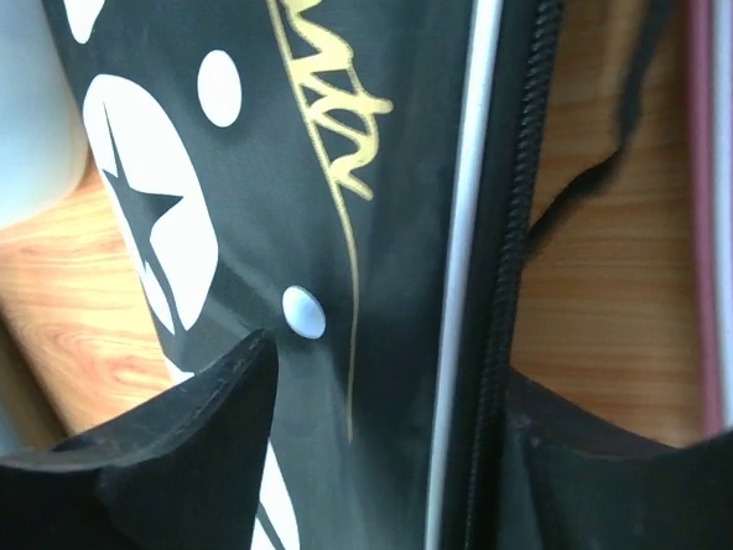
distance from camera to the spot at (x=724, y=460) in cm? 4.0cm
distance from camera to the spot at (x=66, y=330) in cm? 36.8cm
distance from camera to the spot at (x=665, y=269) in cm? 12.0cm
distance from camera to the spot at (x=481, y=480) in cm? 10.2cm
